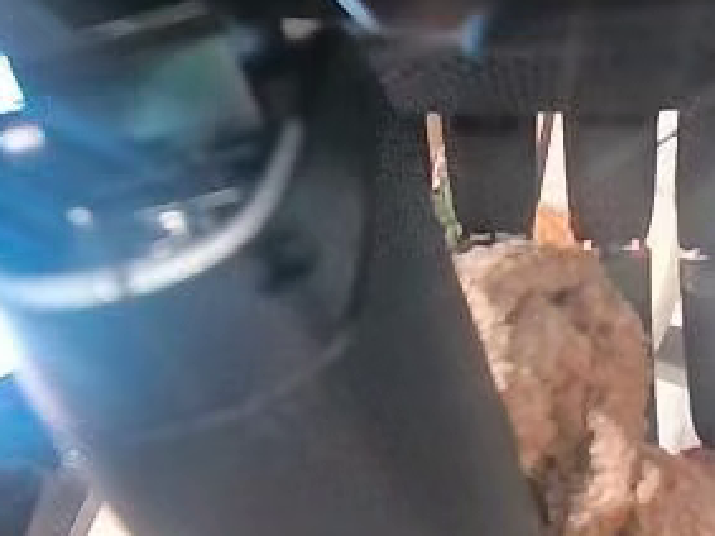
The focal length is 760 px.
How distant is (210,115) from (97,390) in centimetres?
2.0

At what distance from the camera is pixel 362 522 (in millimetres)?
61

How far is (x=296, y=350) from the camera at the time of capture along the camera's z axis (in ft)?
0.175

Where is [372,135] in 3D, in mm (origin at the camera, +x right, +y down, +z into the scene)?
(1, -9, 57)

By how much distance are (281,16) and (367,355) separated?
0.92 inches

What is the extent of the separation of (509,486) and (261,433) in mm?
27

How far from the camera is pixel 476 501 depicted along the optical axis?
6.6 centimetres

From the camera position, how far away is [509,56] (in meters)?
0.064

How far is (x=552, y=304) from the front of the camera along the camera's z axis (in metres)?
0.108

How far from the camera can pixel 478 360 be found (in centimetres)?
6.7

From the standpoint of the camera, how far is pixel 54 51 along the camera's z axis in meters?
0.054

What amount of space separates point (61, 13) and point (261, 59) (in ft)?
0.040

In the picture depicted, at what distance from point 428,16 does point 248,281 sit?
0.023 meters

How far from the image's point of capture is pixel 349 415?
56 mm

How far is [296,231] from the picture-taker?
0.052 metres

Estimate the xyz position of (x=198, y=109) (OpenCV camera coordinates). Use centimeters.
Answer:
(-1.0, -1.0, 5.3)

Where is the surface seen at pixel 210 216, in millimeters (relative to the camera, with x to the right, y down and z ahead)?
(-9, -3, 52)
